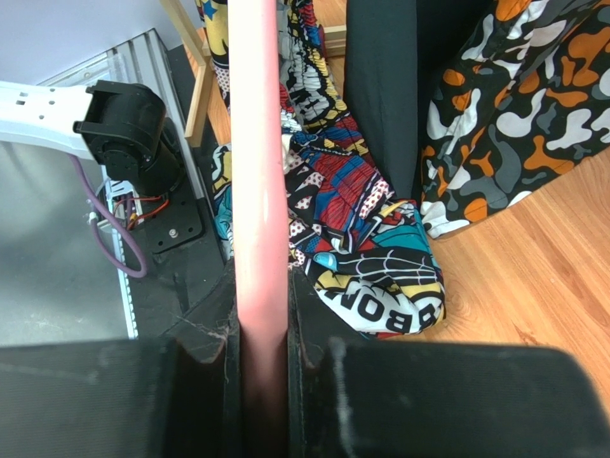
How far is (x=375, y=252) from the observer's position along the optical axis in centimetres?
39.1

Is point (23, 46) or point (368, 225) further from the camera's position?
point (23, 46)

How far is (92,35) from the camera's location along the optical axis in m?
0.644

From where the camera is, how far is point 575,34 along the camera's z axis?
1.409 ft

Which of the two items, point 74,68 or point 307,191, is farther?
point 74,68

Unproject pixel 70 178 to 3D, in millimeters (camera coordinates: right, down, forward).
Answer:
(-342, -74, 568)

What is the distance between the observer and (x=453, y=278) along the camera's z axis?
1.358 ft

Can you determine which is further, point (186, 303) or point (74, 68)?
point (74, 68)

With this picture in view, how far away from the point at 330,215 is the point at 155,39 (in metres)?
0.474

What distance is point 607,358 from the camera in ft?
1.192

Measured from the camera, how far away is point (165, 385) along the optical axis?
3.2cm

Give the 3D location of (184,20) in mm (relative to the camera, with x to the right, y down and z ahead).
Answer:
(-161, -278, 532)

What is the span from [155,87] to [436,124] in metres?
0.433

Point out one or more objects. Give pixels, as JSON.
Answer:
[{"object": "hanger", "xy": [258, 191]}]

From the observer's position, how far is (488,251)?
1.373 feet

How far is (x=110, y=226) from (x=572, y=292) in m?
0.515

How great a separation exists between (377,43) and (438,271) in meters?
0.201

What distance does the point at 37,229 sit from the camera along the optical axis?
54.0cm
